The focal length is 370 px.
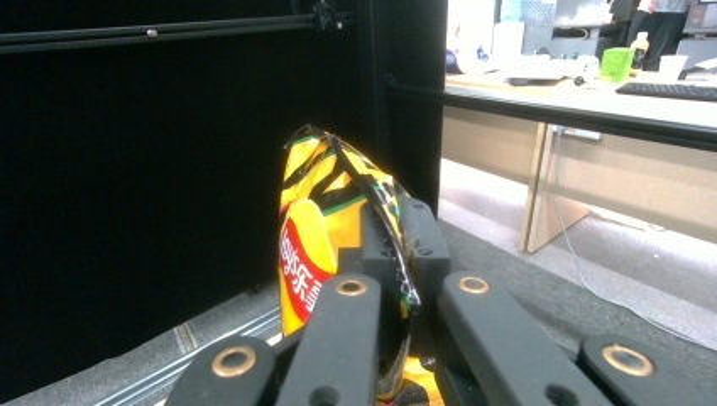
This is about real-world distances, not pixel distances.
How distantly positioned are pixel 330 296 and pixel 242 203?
1.25 meters

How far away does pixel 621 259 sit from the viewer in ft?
5.29

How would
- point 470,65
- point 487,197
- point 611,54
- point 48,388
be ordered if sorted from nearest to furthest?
point 48,388, point 611,54, point 470,65, point 487,197

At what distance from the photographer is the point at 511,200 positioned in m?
2.12

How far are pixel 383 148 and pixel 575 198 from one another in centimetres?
79.7

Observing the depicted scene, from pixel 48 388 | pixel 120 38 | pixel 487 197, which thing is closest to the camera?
pixel 120 38

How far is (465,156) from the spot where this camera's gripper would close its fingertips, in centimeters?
177.5

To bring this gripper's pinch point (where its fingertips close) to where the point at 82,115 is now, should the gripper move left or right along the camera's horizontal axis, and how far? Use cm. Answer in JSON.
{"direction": "left", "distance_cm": 69.0}

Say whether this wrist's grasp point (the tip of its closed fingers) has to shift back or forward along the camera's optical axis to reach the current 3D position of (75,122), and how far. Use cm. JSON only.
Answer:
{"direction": "forward", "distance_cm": 78.6}

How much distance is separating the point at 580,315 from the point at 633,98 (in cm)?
77.8

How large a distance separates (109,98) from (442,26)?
3.122ft

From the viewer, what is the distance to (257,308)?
1.42 metres

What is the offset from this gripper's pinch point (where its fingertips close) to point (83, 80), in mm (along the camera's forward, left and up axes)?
(766, 669, 303)

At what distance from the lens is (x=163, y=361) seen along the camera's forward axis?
1225mm

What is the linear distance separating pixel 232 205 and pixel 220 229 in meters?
0.09

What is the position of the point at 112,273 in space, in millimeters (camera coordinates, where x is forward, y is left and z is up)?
(1084, 728, -208)

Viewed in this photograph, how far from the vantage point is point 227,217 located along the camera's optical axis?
1.24 meters

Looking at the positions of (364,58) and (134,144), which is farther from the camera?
(364,58)

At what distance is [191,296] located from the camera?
1.28m

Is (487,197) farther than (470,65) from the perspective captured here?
Yes

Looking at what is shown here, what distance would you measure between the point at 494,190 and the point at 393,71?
1247 mm

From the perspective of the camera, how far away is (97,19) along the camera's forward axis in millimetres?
858

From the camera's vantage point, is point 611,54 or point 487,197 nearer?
point 611,54

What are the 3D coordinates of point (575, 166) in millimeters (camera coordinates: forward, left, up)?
(1413, -842, 142)

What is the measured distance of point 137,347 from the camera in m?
1.27

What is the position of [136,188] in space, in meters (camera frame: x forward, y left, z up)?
(1.036, 0.628, 0.042)

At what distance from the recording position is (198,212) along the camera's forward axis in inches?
46.30
